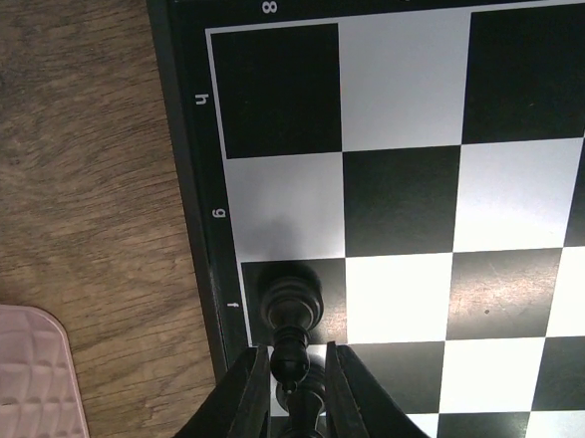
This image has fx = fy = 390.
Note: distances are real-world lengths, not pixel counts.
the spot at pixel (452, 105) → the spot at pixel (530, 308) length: 0.069m.
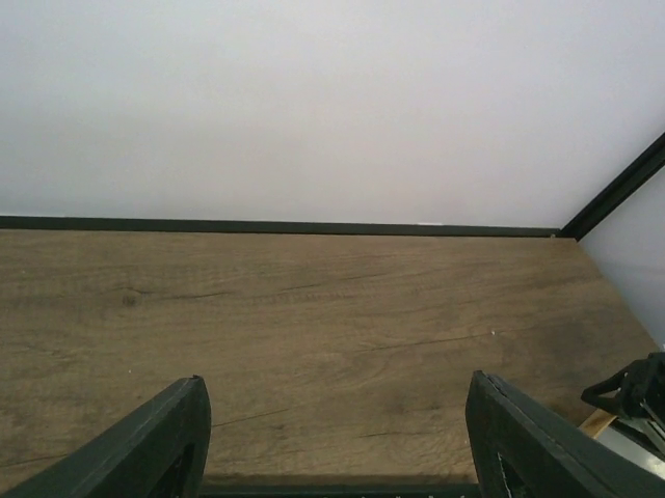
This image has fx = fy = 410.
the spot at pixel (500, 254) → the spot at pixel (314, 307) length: 0.341m.
